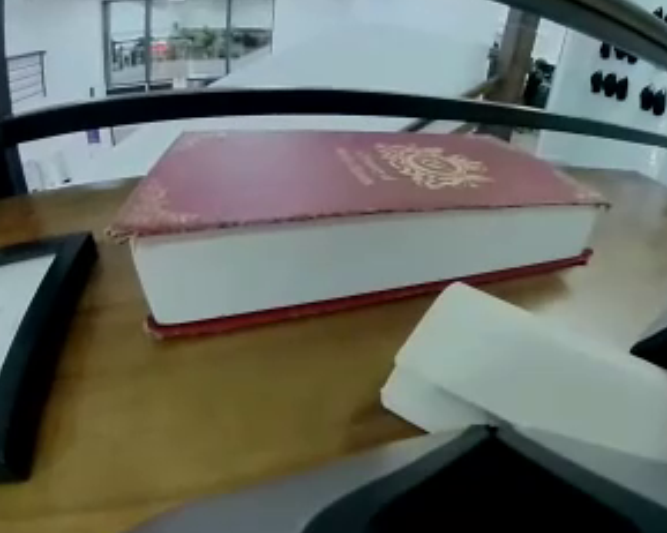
Does the point at <416, 17> sit beyond the 130 centimeters mark from the camera? Write 1 for yes and 0 for no.

1

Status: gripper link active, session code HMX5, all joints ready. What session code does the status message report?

The session code is HMX5.

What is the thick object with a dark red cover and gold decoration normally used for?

Reading

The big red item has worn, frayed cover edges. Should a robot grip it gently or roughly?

Gently

Tell which is farther away: the point located at <598, 398> or the point at <384, 84>.

The point at <384, 84>.

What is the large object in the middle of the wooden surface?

It is a thick hardcover book.

Depth reading at the point at <259, 423>? Roughly is fine.

13 centimeters.

